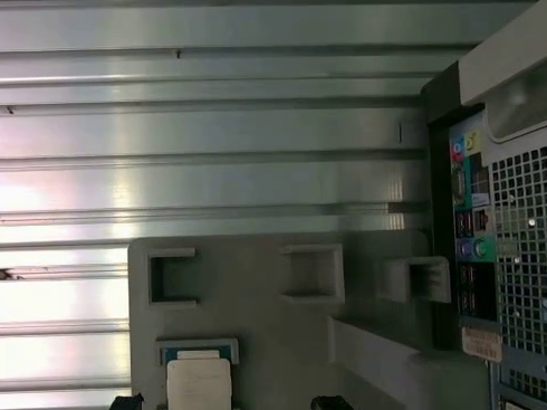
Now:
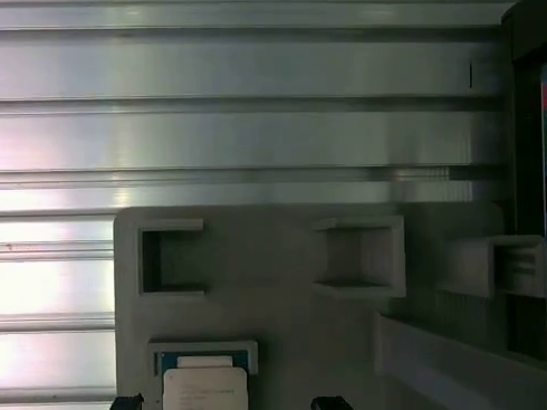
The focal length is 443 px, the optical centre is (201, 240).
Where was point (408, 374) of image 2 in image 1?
[349, 361]
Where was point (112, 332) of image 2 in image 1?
[127, 333]
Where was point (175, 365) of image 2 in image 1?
[176, 357]
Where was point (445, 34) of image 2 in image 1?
[380, 101]
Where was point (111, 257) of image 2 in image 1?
[126, 276]
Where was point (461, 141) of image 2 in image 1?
[394, 183]
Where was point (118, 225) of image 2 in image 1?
[131, 251]
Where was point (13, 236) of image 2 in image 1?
[50, 260]
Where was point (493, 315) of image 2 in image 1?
[421, 317]
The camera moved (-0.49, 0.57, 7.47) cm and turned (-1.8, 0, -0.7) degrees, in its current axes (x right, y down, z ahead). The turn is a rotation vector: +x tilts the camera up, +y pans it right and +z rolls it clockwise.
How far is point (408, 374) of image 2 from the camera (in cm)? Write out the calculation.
Match in image 1: (349, 361)
Lens distortion: small
Without the rotation = (349, 361) rotated by (1.8, 0, 0.7) degrees = (346, 348)
Disparity in x = 346 − 408 = -62 px
Pixels from centre = 346 − 201 = 145 px
Depth = (focal length × move right − pixels from centre × move ahead) ÷ disparity = (443 × (-0.49) − 145 × 7.47) ÷ (-62) = (-217.07 − 1083.15) ÷ (-62) = -1300.22 ÷ (-62) = 21.0 cm
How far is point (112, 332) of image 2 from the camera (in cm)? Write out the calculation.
Match in image 1: (127, 333)
Lens distortion: small
Without the rotation = (127, 333) rotated by (1.8, 0, 0.7) degrees = (126, 318)
Disparity in x = 126 − 112 = 14 px
Pixels from centre = 126 − 201 = -75 px
Depth = (focal length × move right − pixels from centre × move ahead) ÷ disparity = (443 × (-0.49) − (-75) × 7.47) ÷ 14 = (-217.07 − (-560.25)) ÷ 14 = 343.18 ÷ 14 = 24.5 cm
